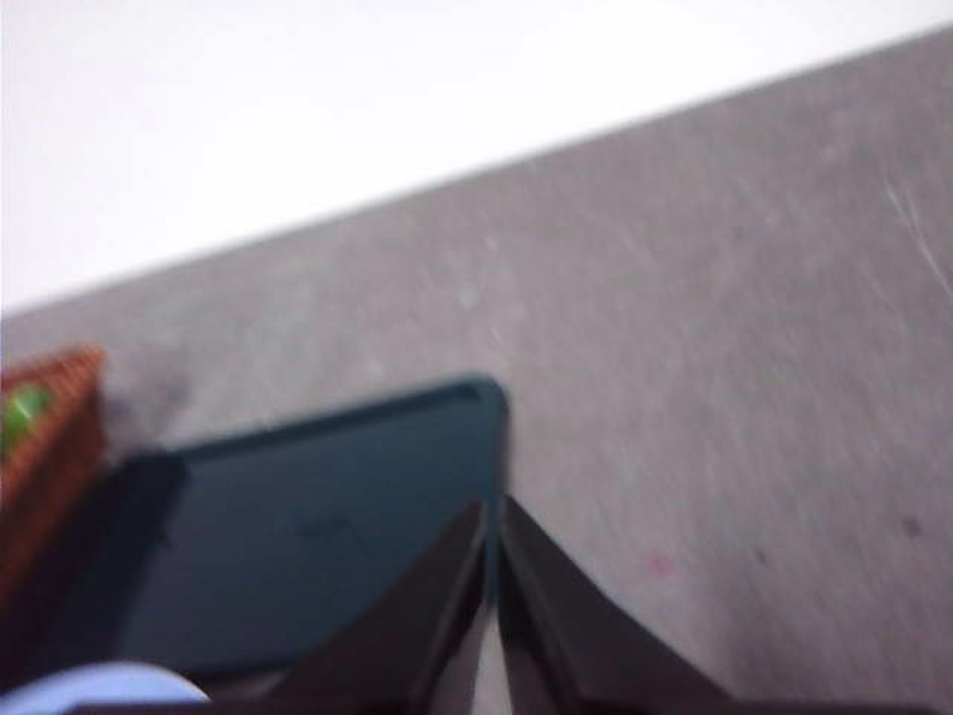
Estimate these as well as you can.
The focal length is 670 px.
forward end effector travel left to the green pepper:
0.26 m
the green pepper left-right offset from the jaws:
left: 0.27 m
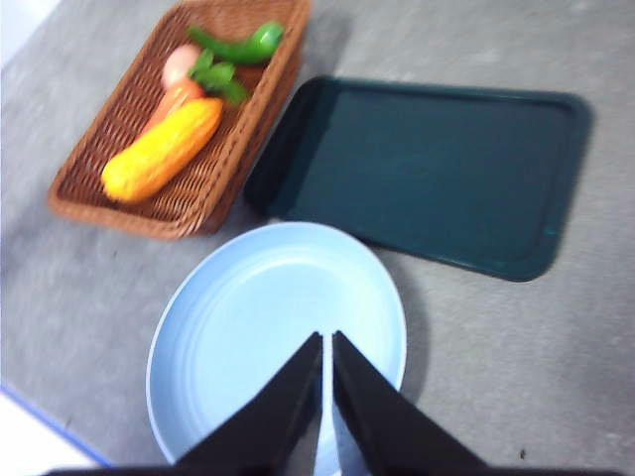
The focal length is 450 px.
forward end effector travel left to the plate at column 285, row 282:
0.22 m
the basket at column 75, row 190 left-right offset from the jaws:
left: 0.24 m
